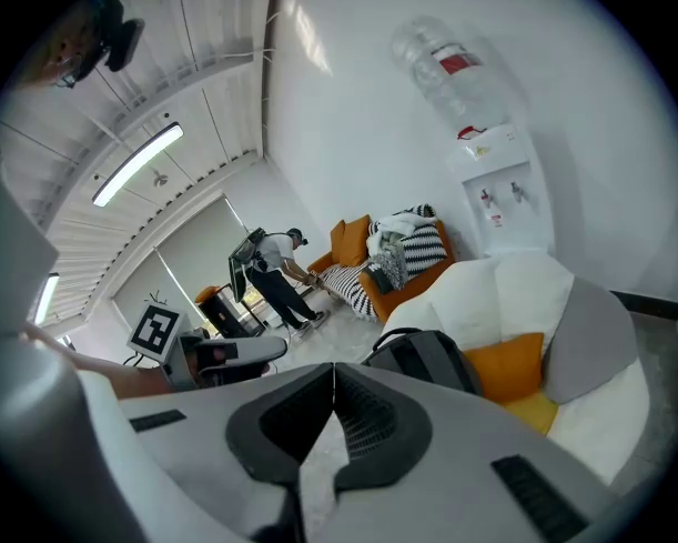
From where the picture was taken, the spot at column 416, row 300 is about 58cm away.
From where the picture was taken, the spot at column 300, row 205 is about 285cm away.
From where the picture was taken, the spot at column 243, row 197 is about 257cm away.
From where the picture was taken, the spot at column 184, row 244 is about 237cm away.
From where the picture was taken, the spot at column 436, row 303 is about 52cm away.
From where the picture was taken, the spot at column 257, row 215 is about 268cm away.
